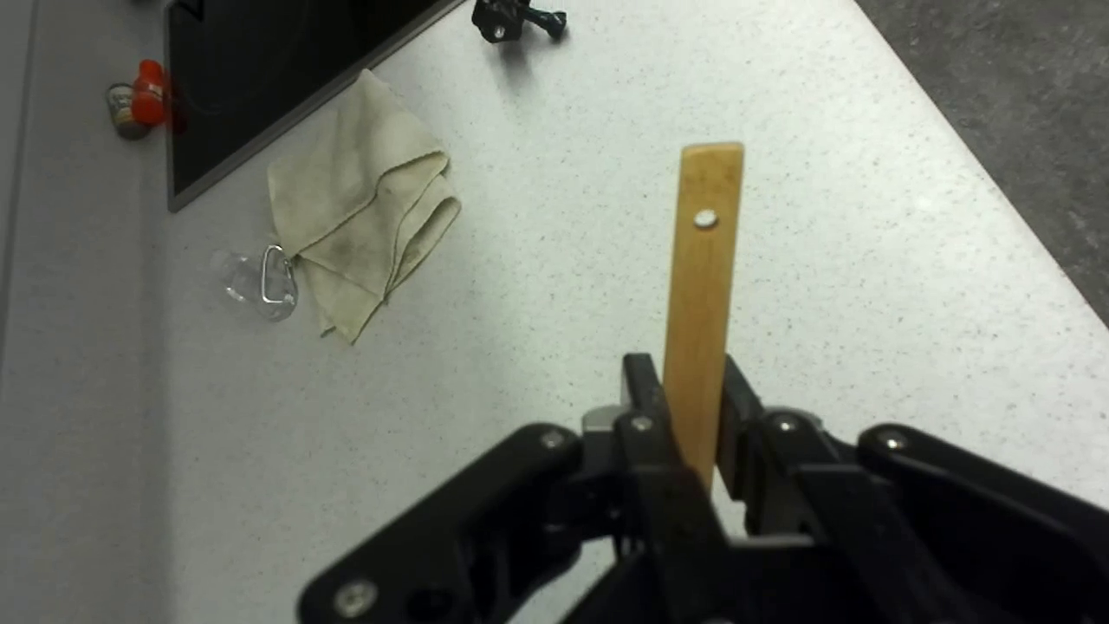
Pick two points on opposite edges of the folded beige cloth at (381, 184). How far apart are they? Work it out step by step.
True size ≈ 14.6 cm
Edges: (301, 264), (432, 134)
Apparent size = √((432 − 301)² + (264 − 134)²) = 185 px
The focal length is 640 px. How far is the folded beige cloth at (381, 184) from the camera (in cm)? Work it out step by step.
Distance = focal length × true size ÷ apparent size = 640 × 14.6 ÷ 185 = 50.5 cm
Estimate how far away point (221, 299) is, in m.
0.54
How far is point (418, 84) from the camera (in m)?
0.50
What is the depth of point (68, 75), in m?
0.65
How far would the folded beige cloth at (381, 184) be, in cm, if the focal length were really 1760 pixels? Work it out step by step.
Distance = focal length × true size ÷ apparent size = 1760 × 14.6 ÷ 185 = 138.9 cm
